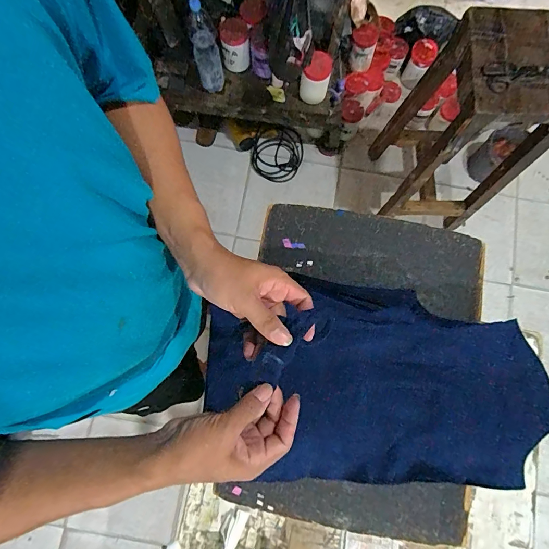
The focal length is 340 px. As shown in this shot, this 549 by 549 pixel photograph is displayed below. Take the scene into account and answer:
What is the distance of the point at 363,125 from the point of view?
164.0cm

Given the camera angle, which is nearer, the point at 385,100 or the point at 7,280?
the point at 7,280

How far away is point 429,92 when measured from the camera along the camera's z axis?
107.6 cm

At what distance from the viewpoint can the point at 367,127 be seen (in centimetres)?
162.1

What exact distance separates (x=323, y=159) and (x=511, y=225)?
90.3 centimetres

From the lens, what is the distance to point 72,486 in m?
0.301

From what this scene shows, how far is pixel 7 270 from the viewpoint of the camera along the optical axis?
22.2cm

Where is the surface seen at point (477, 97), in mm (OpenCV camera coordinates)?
(495, -431, 837)

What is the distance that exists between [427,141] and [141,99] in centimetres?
127.5

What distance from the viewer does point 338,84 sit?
4.436ft

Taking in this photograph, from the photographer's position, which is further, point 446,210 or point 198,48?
point 446,210

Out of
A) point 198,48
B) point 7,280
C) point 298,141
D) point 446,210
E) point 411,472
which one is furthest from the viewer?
point 298,141

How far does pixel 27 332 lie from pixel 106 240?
3.63 inches

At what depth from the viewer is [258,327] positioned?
0.355 metres

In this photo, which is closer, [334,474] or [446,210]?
[334,474]

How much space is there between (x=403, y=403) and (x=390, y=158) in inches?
50.16

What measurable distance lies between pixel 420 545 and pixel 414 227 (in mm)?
573

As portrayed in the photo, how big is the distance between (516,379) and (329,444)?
338 millimetres

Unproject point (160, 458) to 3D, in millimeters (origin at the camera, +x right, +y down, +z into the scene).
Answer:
(-104, 167, 312)

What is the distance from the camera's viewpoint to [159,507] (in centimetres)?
126.2

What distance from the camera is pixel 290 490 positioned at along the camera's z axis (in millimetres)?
604

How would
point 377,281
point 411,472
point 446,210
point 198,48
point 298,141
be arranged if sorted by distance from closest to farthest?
point 411,472 → point 377,281 → point 198,48 → point 446,210 → point 298,141

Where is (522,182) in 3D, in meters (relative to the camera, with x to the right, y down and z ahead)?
(1.124, -0.419, 1.554)
